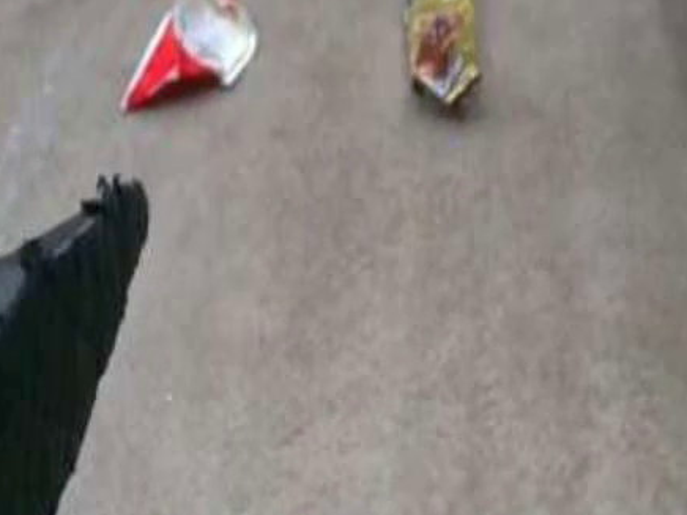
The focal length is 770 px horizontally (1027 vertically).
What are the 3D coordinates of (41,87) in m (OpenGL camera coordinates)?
(-0.299, 0.129, -0.786)

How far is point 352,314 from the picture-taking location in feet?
1.84

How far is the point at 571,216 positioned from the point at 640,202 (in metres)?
0.06

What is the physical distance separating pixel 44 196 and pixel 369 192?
0.28 meters

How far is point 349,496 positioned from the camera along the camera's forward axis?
472 millimetres

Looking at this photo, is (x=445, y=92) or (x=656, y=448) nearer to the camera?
(x=656, y=448)

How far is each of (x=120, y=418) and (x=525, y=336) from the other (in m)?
0.28

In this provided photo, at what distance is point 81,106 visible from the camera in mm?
760

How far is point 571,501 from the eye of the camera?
1.490 ft

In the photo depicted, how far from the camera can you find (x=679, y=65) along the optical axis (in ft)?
2.34

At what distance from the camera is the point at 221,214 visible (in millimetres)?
644

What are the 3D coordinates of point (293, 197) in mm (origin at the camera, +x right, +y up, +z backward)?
(-39, 38, -647)

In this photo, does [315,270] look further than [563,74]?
No

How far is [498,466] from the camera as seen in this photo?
0.47m

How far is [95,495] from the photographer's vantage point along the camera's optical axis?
1.616 feet

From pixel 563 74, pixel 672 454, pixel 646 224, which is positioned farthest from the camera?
pixel 563 74

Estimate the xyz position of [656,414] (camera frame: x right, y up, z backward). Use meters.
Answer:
(0.203, -0.076, -0.483)

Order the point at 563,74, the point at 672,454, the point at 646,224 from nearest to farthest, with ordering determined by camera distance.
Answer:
1. the point at 672,454
2. the point at 646,224
3. the point at 563,74

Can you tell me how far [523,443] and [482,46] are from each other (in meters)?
0.38

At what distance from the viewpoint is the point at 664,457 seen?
46.4cm

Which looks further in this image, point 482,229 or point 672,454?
point 482,229

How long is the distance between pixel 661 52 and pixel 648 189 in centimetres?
17.3

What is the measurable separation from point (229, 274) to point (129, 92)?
9.01 inches
